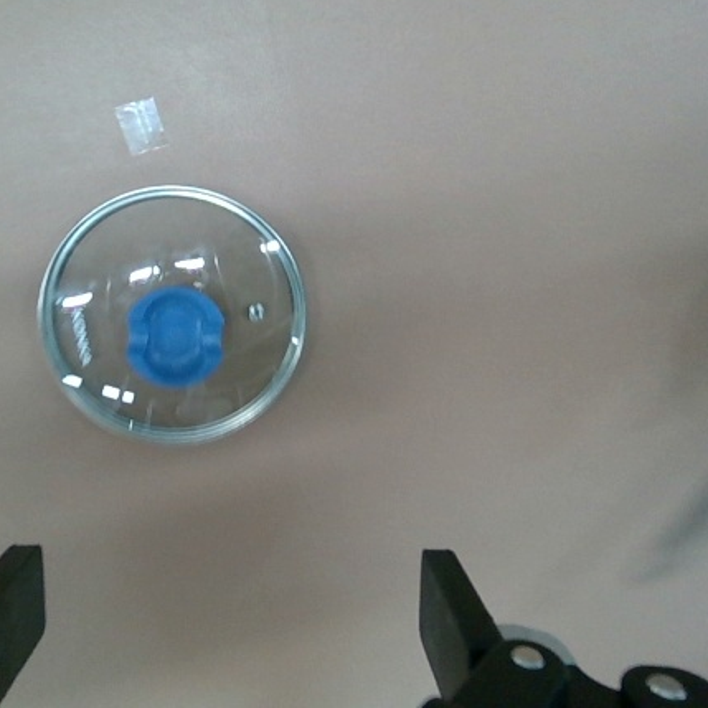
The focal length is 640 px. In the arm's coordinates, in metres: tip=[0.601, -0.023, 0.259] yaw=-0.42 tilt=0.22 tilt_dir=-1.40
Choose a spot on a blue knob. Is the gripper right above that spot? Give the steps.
Blue knob: at (177, 324)
Spot straight below the gripper: (210, 323)
Error right in the picture ≈ -0.019 m
Error up in the picture ≈ 0.000 m
Picture right, in the arm's axes = (cos(yaw), sin(yaw)) = (cos(-0.42), sin(-0.42)) = (0.913, -0.408)
Picture up, in the arm's axes = (-sin(yaw), cos(yaw)) = (0.408, 0.913)
Move = error right × picture right + error up × picture up = -0.019 × (0.913, -0.408) + 0.000 × (0.408, 0.913) = (-0.017, 0.008) m
Target = tip + move = (0.601, -0.023) + (-0.017, 0.008) = (0.584, -0.015) m
Distance to move = √((-0.017)² + 0.008²) = 0.019 m
Lined up (within 0.02 m)? 0.019 < 0.02, so yes
